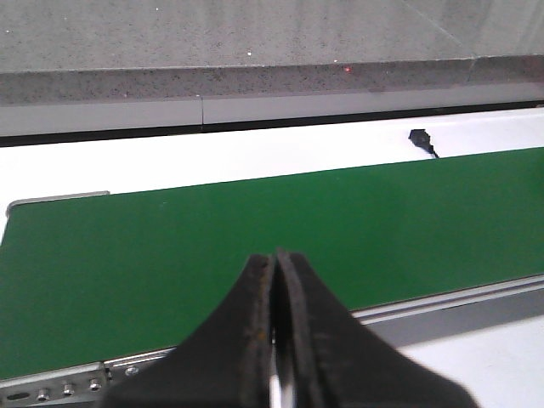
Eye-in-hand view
(1) Range to the spot at [387, 158]?
[A] 55.6 cm
[B] 28.2 cm
Solution: A
(2) Let me know the depth of the spot at [462, 116].
[A] 21.6 cm
[B] 65.8 cm
[C] 37.7 cm
Solution: B
(3) Estimate how far from the lens the spot at [263, 379] is.
[A] 5.7 cm
[B] 19.0 cm
[C] 8.6 cm
[D] 12.8 cm
Solution: A
